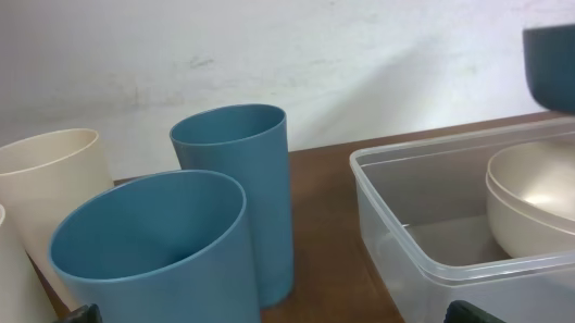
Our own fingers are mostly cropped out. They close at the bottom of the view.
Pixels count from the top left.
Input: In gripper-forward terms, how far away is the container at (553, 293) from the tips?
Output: 111 millimetres
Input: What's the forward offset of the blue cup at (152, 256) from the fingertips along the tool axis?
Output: 118 millimetres
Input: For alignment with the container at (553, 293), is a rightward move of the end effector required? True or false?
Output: true
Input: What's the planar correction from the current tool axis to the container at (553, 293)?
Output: right by 184 millimetres, down by 88 millimetres
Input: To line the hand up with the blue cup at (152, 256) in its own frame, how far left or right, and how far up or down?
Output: left by 81 millimetres, down by 64 millimetres
